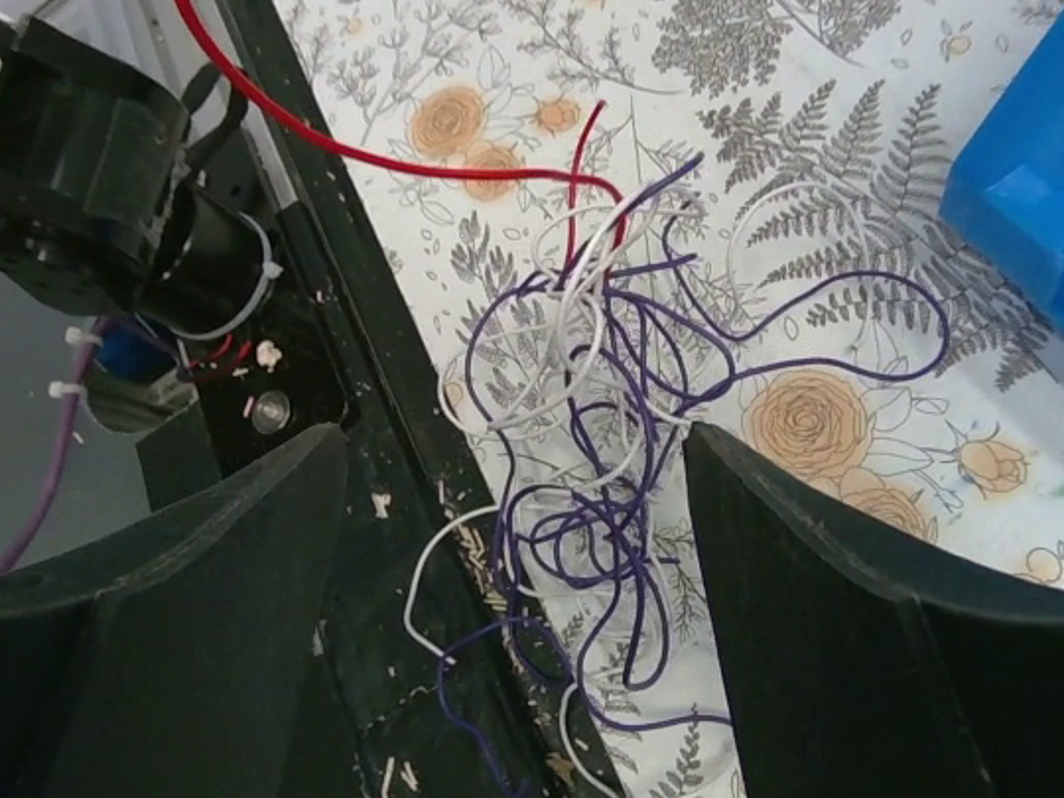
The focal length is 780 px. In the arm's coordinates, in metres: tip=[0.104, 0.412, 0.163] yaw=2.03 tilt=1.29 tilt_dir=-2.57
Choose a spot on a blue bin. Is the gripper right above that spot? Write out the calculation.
Blue bin: at (1057, 158)
Where the gripper would land: (661, 545)
Offset right in the image ≈ 0.135 m
Offset up in the image ≈ 0.103 m
Image right, in the arm's axes = (cos(yaw), sin(yaw)) = (cos(2.03), sin(2.03)) = (-0.443, 0.896)
Image up, in the arm's axes = (-sin(yaw), cos(yaw)) = (-0.896, -0.443)
Move = offset right × image right + offset up × image up = 0.135 × (-0.443, 0.896) + 0.103 × (-0.896, -0.443) = (-0.152, 0.075) m
Goal = tip + move = (0.104, 0.412) + (-0.152, 0.075) = (-0.048, 0.487) m
Distance to move = √((-0.152)² + 0.075²) = 0.169 m
Lined up (within 0.02 m)? 0.169 ≥ 0.02, so no
